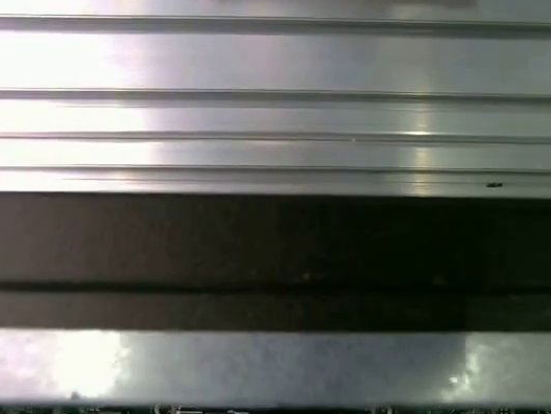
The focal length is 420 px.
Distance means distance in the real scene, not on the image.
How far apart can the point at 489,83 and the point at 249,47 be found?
0.129 metres

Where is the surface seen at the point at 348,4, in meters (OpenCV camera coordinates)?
(0.038, -0.107, 0.222)

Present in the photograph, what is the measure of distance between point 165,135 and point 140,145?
0.014 meters

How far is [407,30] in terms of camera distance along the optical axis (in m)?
0.221

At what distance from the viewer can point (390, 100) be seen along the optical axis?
220 millimetres

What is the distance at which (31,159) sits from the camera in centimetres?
21.6

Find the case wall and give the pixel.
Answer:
(283, 250)

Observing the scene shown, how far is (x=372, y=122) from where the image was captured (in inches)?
8.67

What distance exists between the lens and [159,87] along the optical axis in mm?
218

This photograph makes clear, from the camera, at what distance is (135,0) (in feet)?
0.725

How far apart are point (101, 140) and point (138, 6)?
0.073 m

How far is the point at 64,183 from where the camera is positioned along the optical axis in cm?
21.7

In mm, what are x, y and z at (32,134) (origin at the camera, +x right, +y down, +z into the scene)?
(-126, -38, 217)

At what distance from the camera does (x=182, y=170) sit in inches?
8.59

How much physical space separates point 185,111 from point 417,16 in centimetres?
13.3
